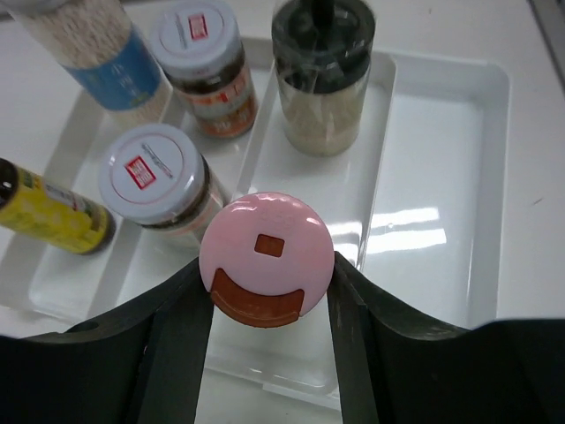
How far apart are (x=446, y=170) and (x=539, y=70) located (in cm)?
13.7

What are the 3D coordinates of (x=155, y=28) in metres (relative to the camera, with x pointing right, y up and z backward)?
(-0.087, 0.126, -0.234)

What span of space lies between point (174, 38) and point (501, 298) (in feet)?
0.968

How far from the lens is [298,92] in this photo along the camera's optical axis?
0.221 metres

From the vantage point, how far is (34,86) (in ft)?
1.159

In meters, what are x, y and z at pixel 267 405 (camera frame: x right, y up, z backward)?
(-0.012, -0.137, -0.247)

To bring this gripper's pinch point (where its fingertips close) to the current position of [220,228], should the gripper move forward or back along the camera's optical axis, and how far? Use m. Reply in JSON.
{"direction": "back", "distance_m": 0.033}

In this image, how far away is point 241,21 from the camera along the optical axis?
0.357 meters

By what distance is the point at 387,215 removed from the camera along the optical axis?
0.277 m

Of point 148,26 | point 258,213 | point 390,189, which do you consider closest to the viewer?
point 258,213

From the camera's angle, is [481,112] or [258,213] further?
[481,112]

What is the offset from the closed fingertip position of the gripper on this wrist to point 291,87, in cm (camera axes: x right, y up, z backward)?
(1.0, 9.9, -7.0)

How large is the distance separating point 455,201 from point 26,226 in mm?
304

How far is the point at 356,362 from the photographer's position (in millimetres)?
81

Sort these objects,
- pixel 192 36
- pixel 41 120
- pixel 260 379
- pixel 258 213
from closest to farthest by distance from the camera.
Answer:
1. pixel 258 213
2. pixel 192 36
3. pixel 260 379
4. pixel 41 120

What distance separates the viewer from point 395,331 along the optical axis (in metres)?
0.064

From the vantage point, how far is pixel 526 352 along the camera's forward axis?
31 millimetres

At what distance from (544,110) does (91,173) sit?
403 mm

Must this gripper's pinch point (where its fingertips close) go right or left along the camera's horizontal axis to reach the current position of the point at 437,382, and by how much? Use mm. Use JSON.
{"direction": "right", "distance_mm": 26}

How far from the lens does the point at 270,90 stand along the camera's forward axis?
314mm

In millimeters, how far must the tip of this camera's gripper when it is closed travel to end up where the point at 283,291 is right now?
36

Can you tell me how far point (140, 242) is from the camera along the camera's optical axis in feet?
0.946

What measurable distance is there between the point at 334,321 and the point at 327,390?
0.152m

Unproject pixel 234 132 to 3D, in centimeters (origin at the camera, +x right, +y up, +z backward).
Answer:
(-4.2, 7.0, -29.7)

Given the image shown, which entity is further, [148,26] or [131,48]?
[148,26]

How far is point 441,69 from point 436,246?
0.476ft
